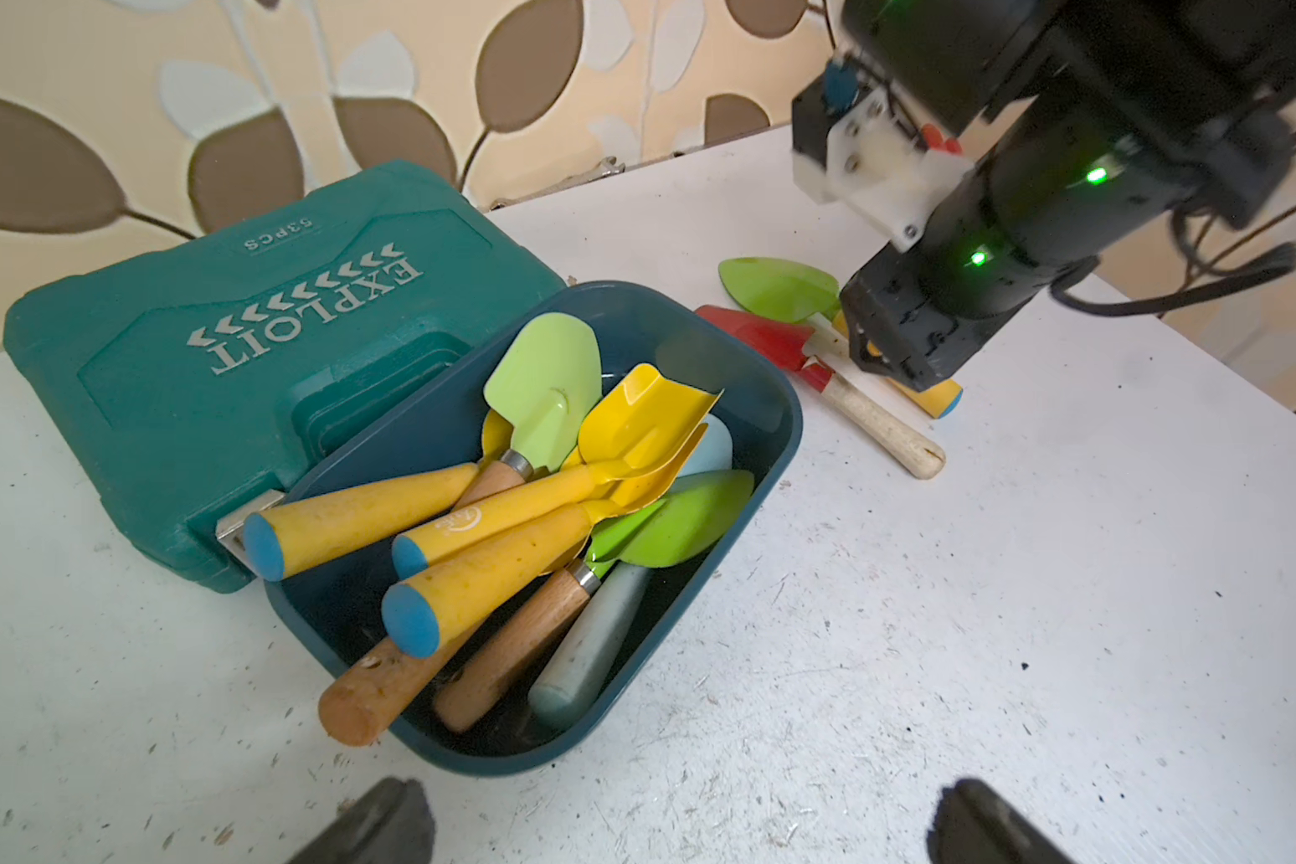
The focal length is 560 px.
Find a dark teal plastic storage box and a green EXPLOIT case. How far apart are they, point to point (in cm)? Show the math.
Dark teal plastic storage box: at (425, 437), depth ≈ 28.4 cm
Green EXPLOIT case: at (208, 363), depth ≈ 28.3 cm
Difference in the image plane ≈ 11.5 cm
Depth difference = 28.4 - 28.3 = 0.1 cm
Straight-line distance = sqrt(difference in the image plane^2 + depth difference^2) = sqrt(11.5^2 + 0.1^2) = 11.5 cm
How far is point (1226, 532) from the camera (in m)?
0.384
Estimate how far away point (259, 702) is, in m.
0.255
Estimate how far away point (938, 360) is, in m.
0.282
